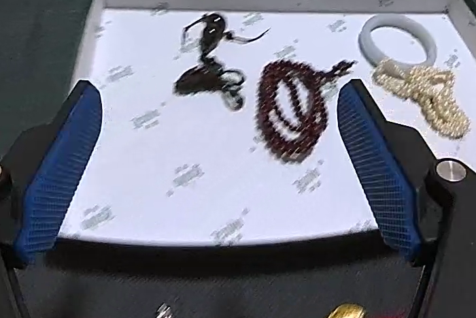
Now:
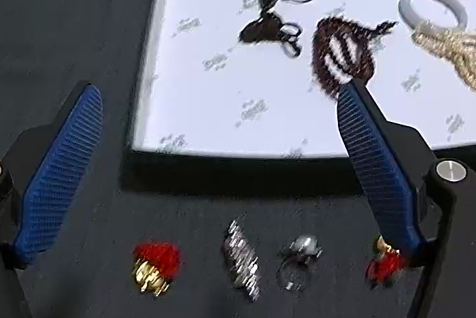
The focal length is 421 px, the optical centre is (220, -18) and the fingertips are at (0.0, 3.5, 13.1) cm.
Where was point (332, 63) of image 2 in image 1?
[278, 120]
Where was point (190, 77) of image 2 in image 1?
[119, 137]
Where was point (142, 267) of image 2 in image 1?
out of view
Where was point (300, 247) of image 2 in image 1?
out of view
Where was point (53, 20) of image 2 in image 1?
out of view
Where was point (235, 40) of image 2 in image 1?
[169, 92]
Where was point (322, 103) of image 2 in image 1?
[267, 164]
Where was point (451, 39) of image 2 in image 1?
[418, 79]
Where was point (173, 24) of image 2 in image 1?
[102, 73]
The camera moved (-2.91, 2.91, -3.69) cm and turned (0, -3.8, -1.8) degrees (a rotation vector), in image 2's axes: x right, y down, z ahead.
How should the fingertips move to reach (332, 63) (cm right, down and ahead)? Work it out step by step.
In image 1: (278, 120)
Lens distortion: small
Without the rotation = (278, 120) rotated by (0, 3.8, 1.8) degrees = (302, 124)
Shift in y = 124 - 63 = 61 px
Pixels from centre = 124 - (-18) = 142 px
Depth = (focal length * move down - pixels from centre * move ahead) / shift = (421 * 2.91 - 142 * (-3.69)) / 61 = (1225.11 - (-523.98)) / 61 = 1749.09 / 61 = 28.7 cm
Right of the camera: about 8.0 cm
Down from the camera: about 5.8 cm
Offset = (right, down, depth) - fingertips = (8.0, 5.8, 28.7) - (0.0, 3.5, 13.1) = (8.0, 2.3, 15.6) cm
Between the fingers? no
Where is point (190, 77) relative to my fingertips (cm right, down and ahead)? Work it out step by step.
In image 1: (119, 137)
Lens distortion: too large to triangulate
Estimated depth: about 28.1 cm
Right of the camera: about -2.0 cm
Down from the camera: about 6.5 cm
Offset = (right, down, depth) - fingertips = (-2.0, 6.5, 28.1) - (0.0, 3.5, 13.1) = (-2.0, 3.0, 15.0) cm
Between the fingers? no
